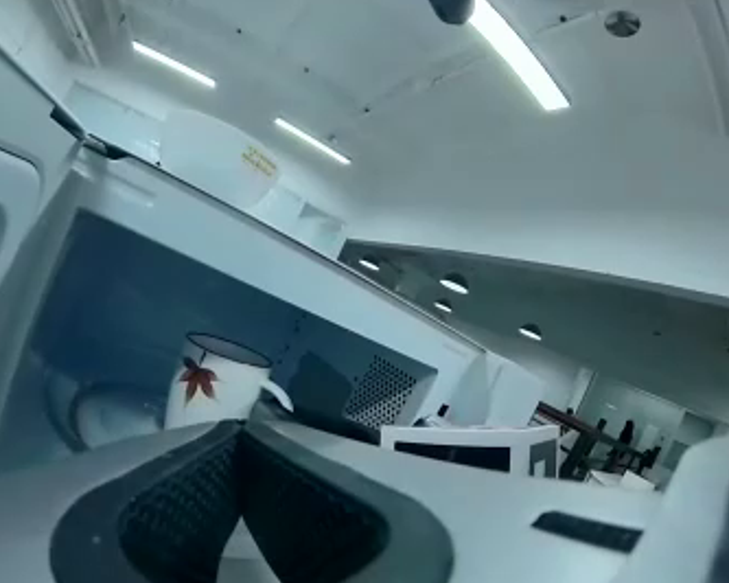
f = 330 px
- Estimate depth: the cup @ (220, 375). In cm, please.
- I'd estimate 21.8 cm.
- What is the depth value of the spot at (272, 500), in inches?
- The camera is 3.4 in from the spot at (272, 500).
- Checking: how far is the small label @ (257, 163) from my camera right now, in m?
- It's about 0.199 m away.
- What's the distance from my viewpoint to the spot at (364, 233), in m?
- Estimated at 5.297 m.
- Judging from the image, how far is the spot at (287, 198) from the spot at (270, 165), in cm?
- 528.4 cm
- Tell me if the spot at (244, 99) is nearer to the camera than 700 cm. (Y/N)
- Y
